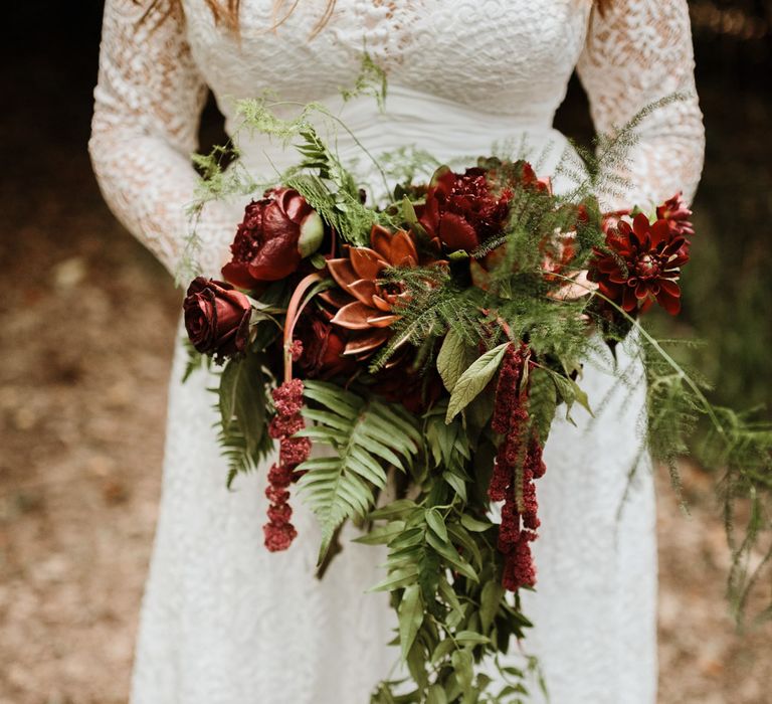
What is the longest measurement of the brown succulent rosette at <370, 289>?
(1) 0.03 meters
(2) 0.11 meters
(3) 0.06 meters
2

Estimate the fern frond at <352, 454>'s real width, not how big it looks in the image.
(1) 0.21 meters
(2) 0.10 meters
2

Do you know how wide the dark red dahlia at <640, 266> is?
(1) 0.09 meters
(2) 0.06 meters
1

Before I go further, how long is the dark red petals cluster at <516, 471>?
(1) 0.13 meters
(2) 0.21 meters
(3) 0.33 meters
2

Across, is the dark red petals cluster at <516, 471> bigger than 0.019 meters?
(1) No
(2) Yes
2

